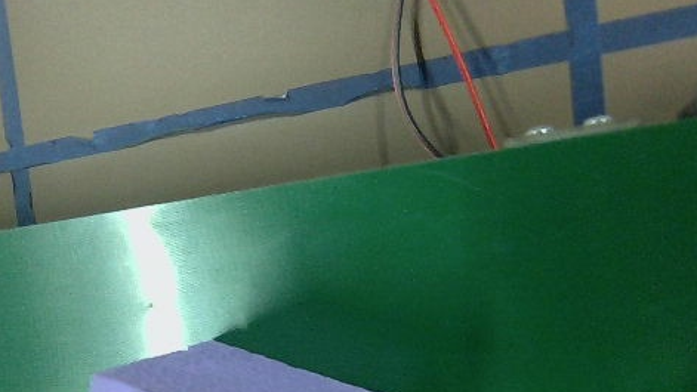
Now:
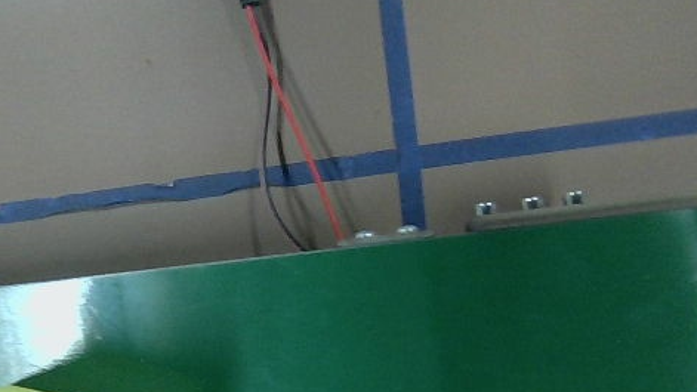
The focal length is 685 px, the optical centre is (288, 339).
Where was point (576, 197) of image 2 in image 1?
out of view
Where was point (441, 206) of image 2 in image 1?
[628, 99]
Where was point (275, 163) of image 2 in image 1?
[411, 60]
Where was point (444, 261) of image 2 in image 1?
[659, 157]
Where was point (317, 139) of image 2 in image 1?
[464, 26]
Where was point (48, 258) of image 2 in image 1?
[147, 190]
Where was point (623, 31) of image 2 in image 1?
out of view
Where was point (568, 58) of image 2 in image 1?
out of view
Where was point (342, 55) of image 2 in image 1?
out of view
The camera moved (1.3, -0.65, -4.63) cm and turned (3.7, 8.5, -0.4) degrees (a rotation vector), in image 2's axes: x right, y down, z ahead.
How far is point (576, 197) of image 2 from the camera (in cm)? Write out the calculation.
Same point in image 1: out of view, so can't triangulate
Depth: about 28.1 cm
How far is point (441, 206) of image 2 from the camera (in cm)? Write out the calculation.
Same point in image 1: (628, 99)
Lens distortion: small
Corrected for the turn = (628, 99) rotated by (-3.7, -8.5, 0.4) degrees = (505, 162)
Disparity in x = 505 - 441 = 64 px
Pixels from centre = 505 - 288 = 217 px
Depth = (focal length * move right - pixels from centre * move ahead) / disparity = (685 * 1.3 - 217 * (-4.63)) / 64 = (890.5 - (-1004.71)) / 64 = 1895.21 / 64 = 29.6 cm
